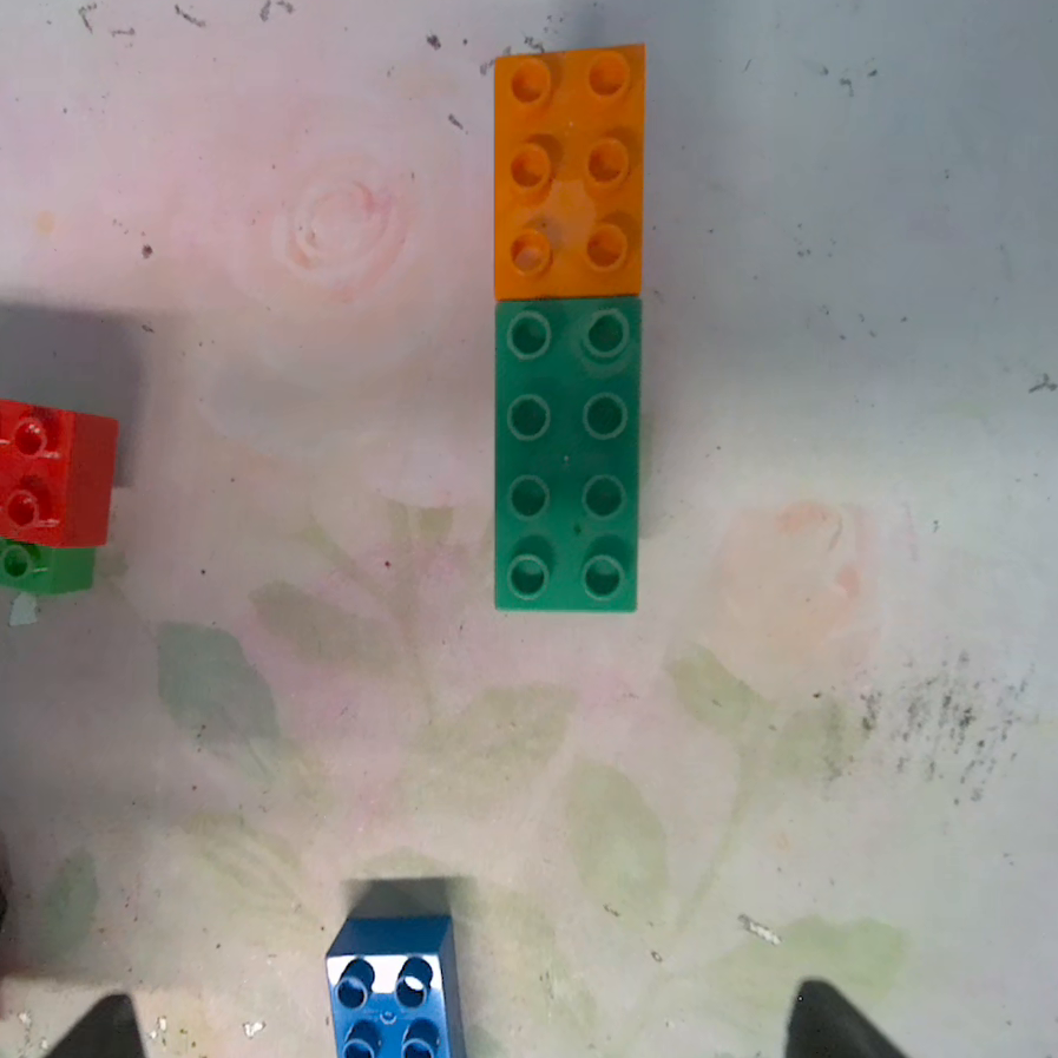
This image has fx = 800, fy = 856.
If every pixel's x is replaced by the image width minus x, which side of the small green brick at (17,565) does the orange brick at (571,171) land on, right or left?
Left

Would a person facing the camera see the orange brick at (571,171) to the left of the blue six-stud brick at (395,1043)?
Yes

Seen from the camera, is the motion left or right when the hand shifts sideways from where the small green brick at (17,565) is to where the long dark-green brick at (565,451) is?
Right

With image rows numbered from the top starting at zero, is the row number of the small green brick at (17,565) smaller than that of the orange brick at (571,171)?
No

